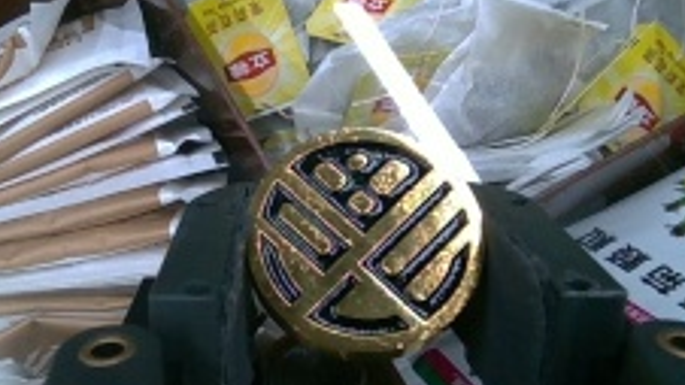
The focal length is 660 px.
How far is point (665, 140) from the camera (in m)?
0.142
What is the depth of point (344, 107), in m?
0.142
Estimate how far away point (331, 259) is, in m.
0.089
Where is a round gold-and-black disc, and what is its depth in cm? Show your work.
Position in the image: (362, 244)
Edge pixels: (250, 241), (483, 241)
Size in pixels = 483 - 250 = 233 px
True size ≈ 3.2 cm
Distance from the camera = focal length * true size / size in pixels = 660 * 3.2 / 233 = 9.1 cm
